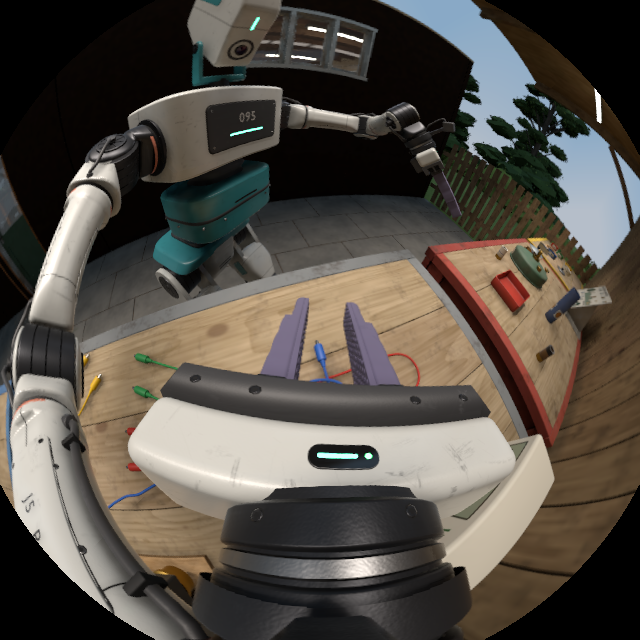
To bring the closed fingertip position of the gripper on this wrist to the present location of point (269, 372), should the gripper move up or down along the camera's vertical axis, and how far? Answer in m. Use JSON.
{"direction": "down", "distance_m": 0.032}

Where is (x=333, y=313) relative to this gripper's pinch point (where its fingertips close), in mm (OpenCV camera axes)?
(17, -3, 170)

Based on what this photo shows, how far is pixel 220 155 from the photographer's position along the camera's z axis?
28.4 cm

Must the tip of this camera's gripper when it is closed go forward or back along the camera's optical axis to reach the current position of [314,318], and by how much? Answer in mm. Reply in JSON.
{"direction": "forward", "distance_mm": 160}

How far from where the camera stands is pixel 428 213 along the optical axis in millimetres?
2537

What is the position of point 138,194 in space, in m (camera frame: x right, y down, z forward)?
(-1.697, -1.174, 1.273)

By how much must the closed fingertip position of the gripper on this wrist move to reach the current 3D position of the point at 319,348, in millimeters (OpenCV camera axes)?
(-7, 51, 115)

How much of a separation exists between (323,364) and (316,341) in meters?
0.04

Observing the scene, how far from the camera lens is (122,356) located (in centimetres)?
27.3

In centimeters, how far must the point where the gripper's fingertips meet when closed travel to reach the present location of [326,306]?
17.7

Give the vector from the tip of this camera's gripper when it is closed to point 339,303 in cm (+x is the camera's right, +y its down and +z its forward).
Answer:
(2.9, -2.2, 18.4)

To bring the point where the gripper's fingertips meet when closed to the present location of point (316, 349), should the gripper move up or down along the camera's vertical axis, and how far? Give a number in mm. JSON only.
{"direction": "down", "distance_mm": 52}

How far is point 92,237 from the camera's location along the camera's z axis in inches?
5.54

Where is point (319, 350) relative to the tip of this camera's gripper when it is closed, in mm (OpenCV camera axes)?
(-7, 54, 113)

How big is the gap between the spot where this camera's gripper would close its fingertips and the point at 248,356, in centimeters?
17.0

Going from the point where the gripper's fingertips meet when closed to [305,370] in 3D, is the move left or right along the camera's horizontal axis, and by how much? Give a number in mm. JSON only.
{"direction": "left", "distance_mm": 28}

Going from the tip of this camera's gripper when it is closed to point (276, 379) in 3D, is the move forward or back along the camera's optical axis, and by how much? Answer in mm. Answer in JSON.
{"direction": "back", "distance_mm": 131}

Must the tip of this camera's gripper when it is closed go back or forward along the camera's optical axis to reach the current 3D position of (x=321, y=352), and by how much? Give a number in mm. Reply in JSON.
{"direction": "forward", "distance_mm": 112}
